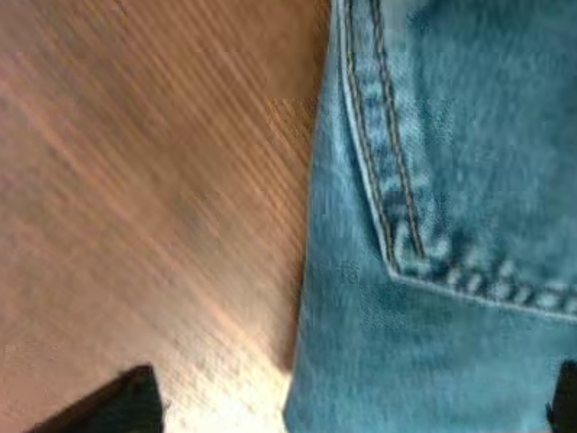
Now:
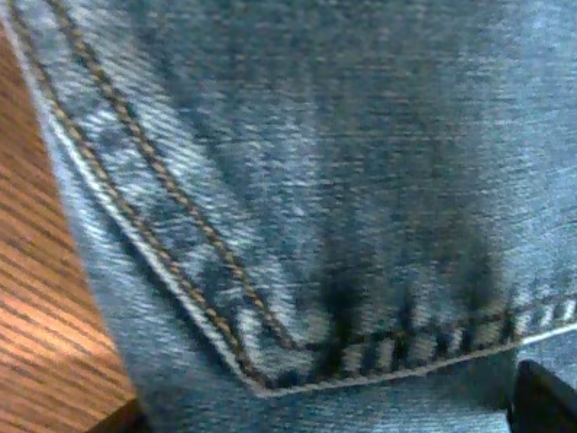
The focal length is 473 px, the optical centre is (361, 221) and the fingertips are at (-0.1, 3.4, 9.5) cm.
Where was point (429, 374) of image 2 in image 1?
[495, 308]
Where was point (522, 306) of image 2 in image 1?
out of view
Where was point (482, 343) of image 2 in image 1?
[540, 305]
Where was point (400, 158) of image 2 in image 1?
[536, 165]
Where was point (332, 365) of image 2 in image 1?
[440, 275]
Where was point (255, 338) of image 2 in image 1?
[403, 239]
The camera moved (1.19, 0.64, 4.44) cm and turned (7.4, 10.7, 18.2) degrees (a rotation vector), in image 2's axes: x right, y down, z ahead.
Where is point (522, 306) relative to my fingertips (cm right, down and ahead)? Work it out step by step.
In image 1: out of view, so can't triangulate
Estimated depth ≈ 9.9 cm
Right of the camera = (x - centre x) * depth / focal length = (522 - 361) * 9.9 / 473 = 3.4 cm
Down from the camera = (y - centre y) * depth / focal length = (306 - 221) * 9.9 / 473 = 1.8 cm
Offset = (right, down, depth) - fingertips = (3.4, 1.8, 9.9) - (-0.1, 3.4, 9.5) = (3.5, -1.6, 0.4) cm
Would the fingertips close on that exact spot? maybe
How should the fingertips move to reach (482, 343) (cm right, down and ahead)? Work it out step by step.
In image 1: (540, 305)
Lens distortion: too large to triangulate
Estimated depth ≈ 9.7 cm
Right of the camera = (x - centre x) * depth / focal length = (482 - 361) * 9.7 / 473 = 2.5 cm
Down from the camera = (y - centre y) * depth / focal length = (343 - 221) * 9.7 / 473 = 2.5 cm
Offset = (right, down, depth) - fingertips = (2.5, 2.5, 9.7) - (-0.1, 3.4, 9.5) = (2.6, -0.9, 0.2) cm
Would the fingertips close on that exact spot? maybe
